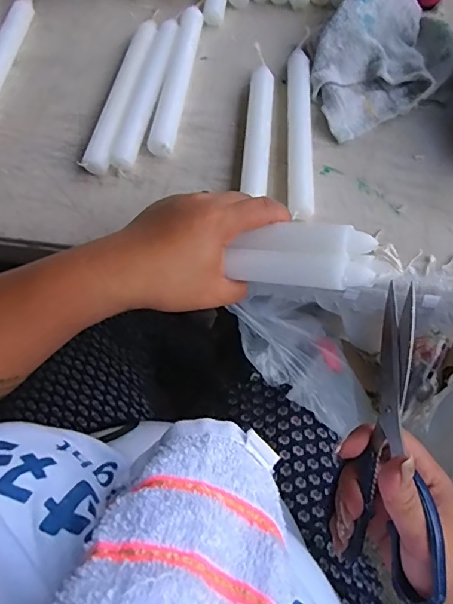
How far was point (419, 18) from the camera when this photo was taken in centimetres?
44.9

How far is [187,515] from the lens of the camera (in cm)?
20.2

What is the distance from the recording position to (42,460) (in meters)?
0.255

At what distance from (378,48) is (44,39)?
1.213 ft

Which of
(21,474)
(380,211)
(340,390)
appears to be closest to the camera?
(21,474)

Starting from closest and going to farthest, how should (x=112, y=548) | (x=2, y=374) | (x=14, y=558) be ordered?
1. (x=112, y=548)
2. (x=14, y=558)
3. (x=2, y=374)

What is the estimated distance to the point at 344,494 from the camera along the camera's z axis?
1.000 feet

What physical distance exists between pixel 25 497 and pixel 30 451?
3.1cm

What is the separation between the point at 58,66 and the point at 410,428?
1.965 feet

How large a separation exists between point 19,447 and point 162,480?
8.9cm

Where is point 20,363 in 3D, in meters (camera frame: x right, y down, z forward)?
(-0.130, 0.039, 0.324)

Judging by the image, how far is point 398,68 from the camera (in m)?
0.441

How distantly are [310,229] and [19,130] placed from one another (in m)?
0.342

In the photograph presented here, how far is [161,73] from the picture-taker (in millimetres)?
474

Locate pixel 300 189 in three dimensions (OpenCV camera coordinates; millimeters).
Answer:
(65, -98, 398)

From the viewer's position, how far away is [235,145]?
0.438 m

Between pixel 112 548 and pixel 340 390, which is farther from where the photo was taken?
pixel 340 390

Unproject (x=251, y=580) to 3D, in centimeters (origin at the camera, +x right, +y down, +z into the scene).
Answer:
(1.2, 11.4, 19.9)

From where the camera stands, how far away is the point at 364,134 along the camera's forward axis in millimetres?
422

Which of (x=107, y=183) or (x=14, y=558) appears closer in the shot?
(x=14, y=558)

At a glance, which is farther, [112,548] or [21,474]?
[21,474]

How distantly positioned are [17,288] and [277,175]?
22.8 cm

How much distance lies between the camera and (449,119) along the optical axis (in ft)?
1.381
